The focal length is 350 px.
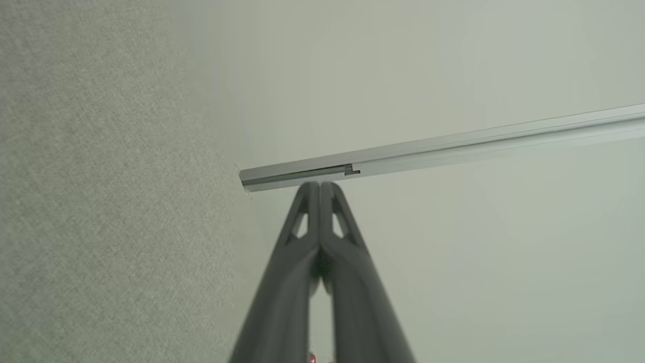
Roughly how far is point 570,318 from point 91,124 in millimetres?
1195

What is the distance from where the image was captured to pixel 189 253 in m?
0.30

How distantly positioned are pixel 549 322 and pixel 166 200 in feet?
3.61

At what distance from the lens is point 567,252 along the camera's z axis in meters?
0.84

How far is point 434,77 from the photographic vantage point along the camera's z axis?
25.74 inches

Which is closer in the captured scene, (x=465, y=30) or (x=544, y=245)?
(x=465, y=30)

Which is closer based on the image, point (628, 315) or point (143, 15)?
point (143, 15)

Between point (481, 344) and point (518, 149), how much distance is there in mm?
637

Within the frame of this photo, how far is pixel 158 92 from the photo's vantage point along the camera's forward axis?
0.960ft

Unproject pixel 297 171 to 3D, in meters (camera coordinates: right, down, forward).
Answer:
(-0.055, -0.024, 0.782)

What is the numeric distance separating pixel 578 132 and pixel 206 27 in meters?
0.77

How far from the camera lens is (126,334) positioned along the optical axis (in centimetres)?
21.5

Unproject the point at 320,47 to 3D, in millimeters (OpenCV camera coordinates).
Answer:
(-4, -252, 638)

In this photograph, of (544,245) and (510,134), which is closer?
(510,134)

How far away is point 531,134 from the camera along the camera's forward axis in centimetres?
70.1

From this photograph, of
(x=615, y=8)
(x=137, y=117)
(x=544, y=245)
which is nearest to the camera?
(x=137, y=117)

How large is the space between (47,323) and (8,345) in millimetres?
19

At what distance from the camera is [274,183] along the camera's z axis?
806 mm

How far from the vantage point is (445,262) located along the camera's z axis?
2.909ft

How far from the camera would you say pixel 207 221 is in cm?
34.0

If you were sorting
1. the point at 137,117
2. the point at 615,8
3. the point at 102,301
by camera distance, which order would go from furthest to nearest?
the point at 615,8 → the point at 137,117 → the point at 102,301

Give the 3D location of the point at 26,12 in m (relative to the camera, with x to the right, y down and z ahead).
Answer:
(-0.159, -0.090, 0.178)

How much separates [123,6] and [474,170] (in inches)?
27.47
